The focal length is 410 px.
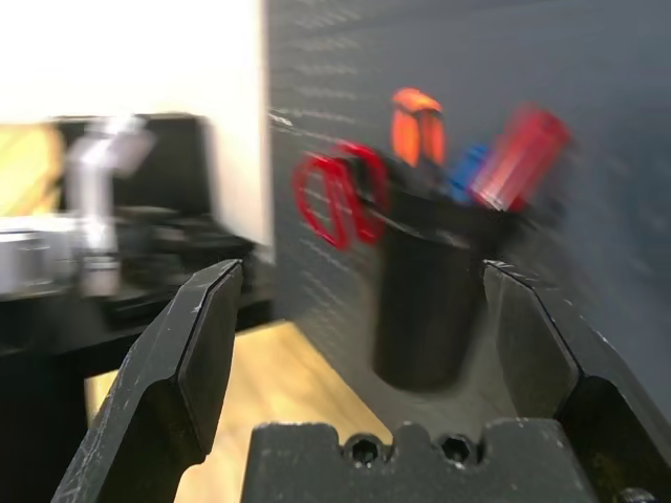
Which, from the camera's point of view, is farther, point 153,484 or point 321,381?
point 321,381

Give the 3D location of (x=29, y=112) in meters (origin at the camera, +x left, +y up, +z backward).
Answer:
(1.059, 0.472, -1.439)

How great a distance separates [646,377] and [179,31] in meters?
1.392

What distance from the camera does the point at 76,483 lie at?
0.062 metres

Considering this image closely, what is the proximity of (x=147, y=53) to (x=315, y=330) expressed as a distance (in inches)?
46.46

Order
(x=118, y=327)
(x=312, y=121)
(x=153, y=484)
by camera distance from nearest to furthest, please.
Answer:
1. (x=153, y=484)
2. (x=312, y=121)
3. (x=118, y=327)

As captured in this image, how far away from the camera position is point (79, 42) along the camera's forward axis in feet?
4.452

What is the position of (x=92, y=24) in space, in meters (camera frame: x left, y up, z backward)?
(0.777, 0.722, -1.334)

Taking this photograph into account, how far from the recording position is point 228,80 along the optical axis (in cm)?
117.3

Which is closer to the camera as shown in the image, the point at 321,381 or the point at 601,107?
the point at 601,107

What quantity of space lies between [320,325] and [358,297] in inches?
4.75

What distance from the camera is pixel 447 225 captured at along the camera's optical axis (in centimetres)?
20.7

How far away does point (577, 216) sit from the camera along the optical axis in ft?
0.799

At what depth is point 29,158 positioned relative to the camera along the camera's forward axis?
4.047 ft

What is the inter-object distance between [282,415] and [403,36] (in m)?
0.416

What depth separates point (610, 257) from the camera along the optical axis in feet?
0.759

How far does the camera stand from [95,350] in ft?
2.583

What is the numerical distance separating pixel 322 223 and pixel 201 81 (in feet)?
3.107

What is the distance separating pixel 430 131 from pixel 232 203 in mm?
1092

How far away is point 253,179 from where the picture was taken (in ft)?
3.858

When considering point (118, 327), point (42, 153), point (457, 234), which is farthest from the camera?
point (42, 153)

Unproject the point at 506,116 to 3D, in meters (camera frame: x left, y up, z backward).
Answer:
(-0.114, 0.085, -0.271)

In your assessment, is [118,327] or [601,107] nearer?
[601,107]
